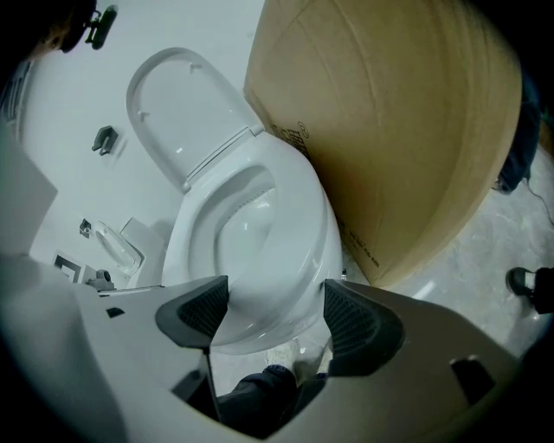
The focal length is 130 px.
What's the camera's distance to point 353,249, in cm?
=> About 33.2 cm.
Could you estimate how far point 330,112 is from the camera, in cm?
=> About 11.7 cm.
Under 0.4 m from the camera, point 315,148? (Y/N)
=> Y.
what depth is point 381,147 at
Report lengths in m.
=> About 0.086 m.
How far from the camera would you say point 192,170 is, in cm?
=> About 43.9 cm.
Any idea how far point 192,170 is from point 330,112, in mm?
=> About 503 mm.
